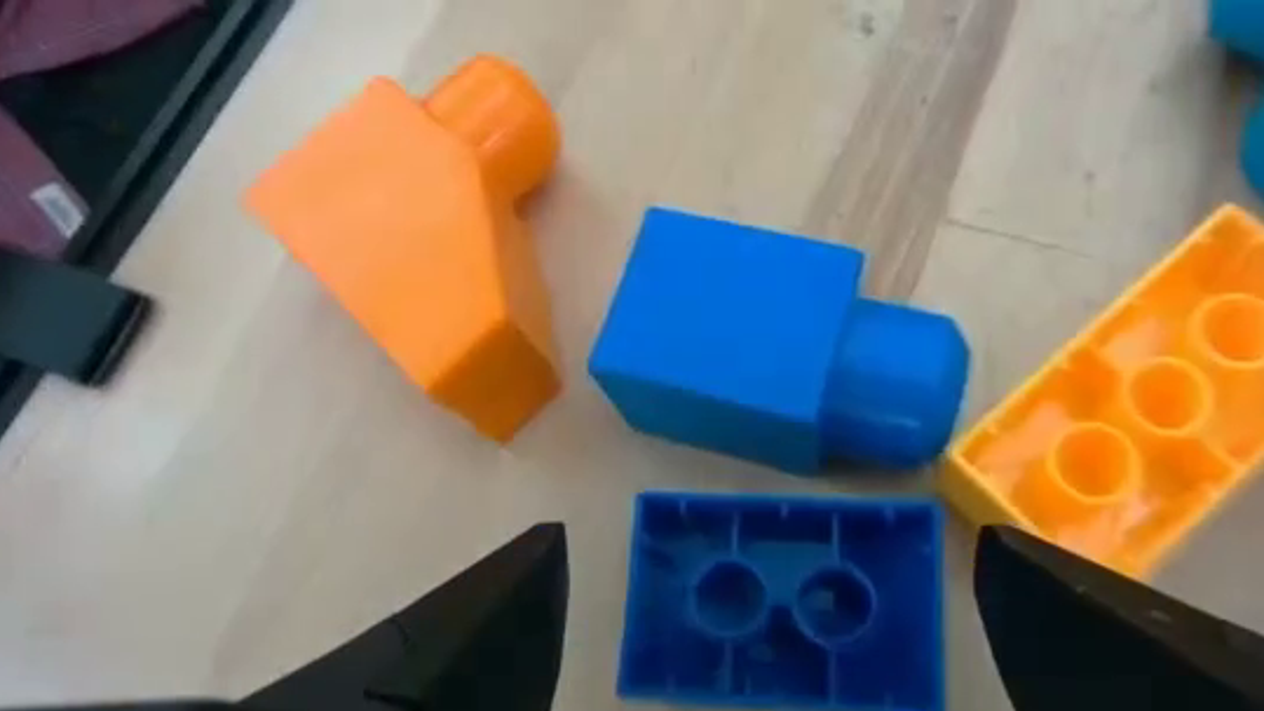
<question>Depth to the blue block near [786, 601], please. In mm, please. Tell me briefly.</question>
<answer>The distance from the camera to the blue block near [786, 601] is 115 mm.</answer>
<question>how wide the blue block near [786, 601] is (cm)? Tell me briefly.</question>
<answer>The span of the blue block near [786, 601] from edge to edge is 3.1 cm.</answer>
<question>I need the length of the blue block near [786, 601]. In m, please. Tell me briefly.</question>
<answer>The actual length of the blue block near [786, 601] is close to 0.048 m.</answer>
